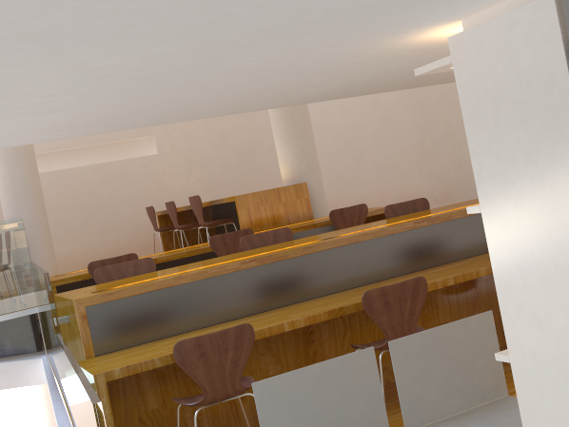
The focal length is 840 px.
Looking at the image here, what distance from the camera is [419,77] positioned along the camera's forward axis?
2772mm

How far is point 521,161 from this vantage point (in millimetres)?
1623

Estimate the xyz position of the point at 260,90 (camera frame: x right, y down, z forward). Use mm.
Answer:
(-66, -339, 2334)

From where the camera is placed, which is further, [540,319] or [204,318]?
[204,318]

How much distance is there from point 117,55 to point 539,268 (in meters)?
0.89

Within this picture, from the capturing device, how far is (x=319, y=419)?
9.40 feet

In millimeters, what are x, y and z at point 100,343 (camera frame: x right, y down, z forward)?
(-951, 676, 4516)

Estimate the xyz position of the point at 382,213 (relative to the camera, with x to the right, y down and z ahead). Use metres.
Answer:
(0.91, 0.00, 7.86)

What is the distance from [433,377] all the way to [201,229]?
8404 millimetres

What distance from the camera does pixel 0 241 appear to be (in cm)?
733

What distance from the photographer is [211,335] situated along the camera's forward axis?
389 cm

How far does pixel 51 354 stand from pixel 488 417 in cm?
365

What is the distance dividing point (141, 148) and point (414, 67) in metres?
9.63

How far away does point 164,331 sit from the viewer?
183 inches

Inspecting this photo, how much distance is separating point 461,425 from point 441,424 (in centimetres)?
9

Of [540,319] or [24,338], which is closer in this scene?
[540,319]

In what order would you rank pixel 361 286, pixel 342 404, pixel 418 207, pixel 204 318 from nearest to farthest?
pixel 342 404 → pixel 204 318 → pixel 361 286 → pixel 418 207

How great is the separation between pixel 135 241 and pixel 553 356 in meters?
10.1

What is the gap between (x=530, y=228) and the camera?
1.64 m

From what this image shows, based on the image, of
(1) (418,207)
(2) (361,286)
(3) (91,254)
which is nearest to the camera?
(2) (361,286)

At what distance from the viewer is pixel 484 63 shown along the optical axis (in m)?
1.67

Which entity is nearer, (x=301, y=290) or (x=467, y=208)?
(x=467, y=208)

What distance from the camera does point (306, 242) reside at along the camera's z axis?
5.31 metres
